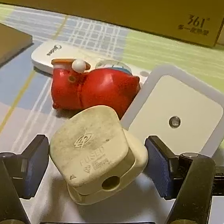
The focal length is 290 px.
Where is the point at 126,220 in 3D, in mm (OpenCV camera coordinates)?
(9, 67, 174)

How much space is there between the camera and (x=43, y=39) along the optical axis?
298 millimetres

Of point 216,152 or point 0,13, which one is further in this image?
point 0,13

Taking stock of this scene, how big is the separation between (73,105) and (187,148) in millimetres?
88

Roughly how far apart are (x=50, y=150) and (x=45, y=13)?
24.8 centimetres

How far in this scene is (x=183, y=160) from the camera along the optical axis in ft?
0.34

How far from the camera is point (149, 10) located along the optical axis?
0.31m

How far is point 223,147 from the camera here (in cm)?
22.7

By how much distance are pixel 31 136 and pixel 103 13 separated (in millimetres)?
185

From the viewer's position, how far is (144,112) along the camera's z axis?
19.0cm

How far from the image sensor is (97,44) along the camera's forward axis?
306 millimetres

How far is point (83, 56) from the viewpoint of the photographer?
260 millimetres

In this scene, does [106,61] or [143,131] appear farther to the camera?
[106,61]

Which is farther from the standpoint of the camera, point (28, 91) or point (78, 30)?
point (78, 30)

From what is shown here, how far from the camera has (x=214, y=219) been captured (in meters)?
0.18

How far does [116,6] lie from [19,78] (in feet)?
0.47

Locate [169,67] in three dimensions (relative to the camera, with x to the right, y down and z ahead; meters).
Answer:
(0.038, -0.029, 0.193)
